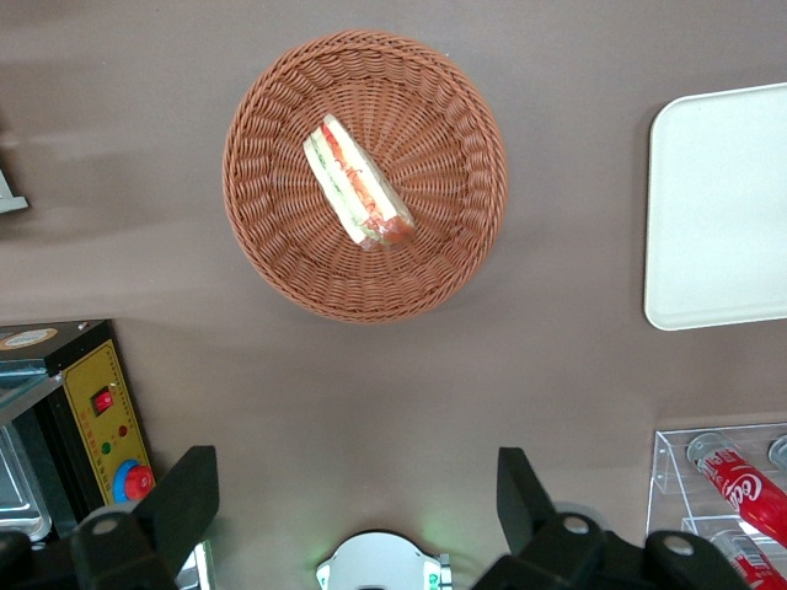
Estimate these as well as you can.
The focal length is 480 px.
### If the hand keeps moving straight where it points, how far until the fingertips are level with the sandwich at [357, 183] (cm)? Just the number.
30.3

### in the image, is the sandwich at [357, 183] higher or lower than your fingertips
higher

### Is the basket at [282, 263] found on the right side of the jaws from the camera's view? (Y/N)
N

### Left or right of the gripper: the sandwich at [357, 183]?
left

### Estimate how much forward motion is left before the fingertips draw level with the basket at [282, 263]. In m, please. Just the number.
0.386

